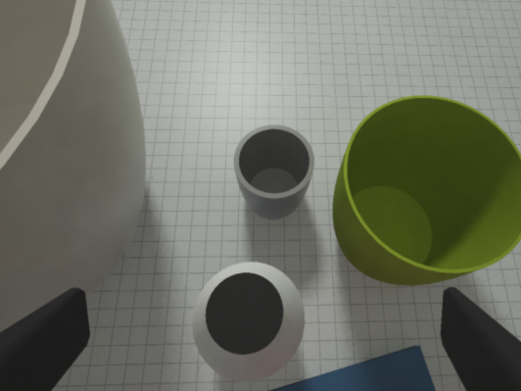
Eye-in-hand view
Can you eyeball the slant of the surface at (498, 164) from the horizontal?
89 degrees
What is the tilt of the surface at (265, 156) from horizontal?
85 degrees
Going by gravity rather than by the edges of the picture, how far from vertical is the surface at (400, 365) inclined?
90 degrees
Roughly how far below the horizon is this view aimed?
70 degrees
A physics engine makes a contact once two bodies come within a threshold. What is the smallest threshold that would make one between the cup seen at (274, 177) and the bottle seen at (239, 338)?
4.2 centimeters
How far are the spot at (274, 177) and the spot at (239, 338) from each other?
16.3 centimeters
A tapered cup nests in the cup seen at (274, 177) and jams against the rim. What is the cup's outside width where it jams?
4.4 centimeters
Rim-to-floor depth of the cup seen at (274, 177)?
5.5 centimeters
